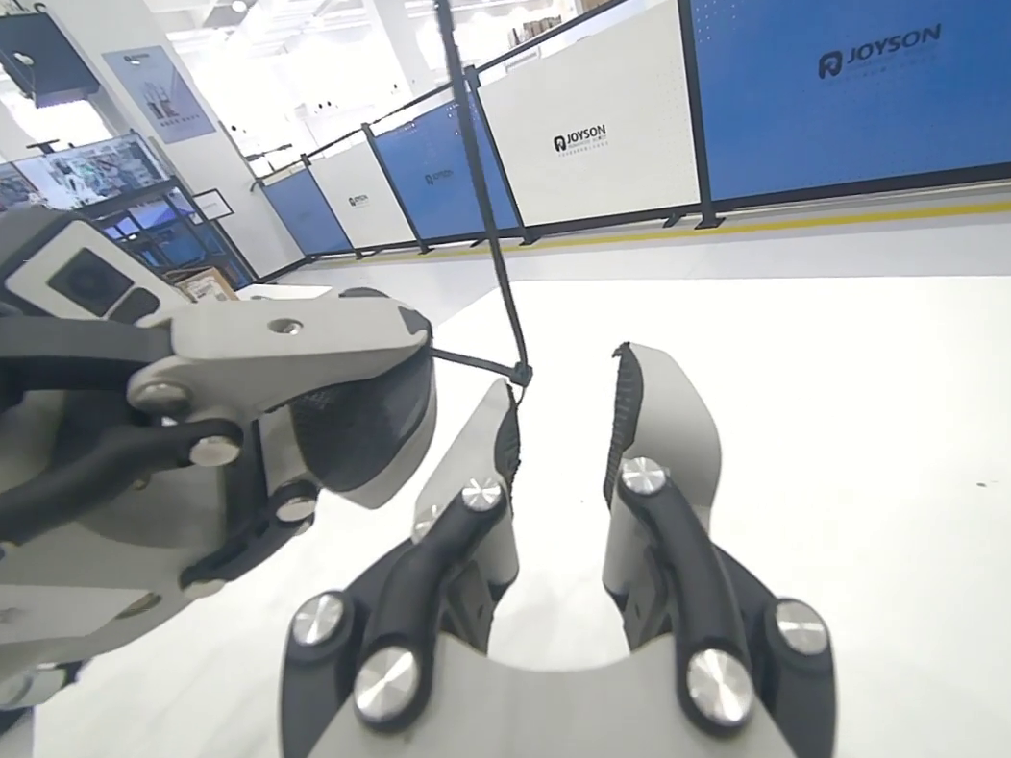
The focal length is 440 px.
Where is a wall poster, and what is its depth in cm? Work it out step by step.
Position in the image: (159, 92)
Opposite edges: (141, 109), (184, 78)
Apparent span = sqrt((184 - 141)**2 + (109 - 78)**2) = 53 px
True span ~ 46.7 cm
Distance from the camera = focal length * true span / apparent span = 440 * 46.7 / 53 = 387.7 cm
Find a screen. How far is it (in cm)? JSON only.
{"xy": [70, 168], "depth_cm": 348.3}
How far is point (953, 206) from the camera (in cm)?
166.8
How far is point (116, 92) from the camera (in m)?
3.596
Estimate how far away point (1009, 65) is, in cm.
148.6
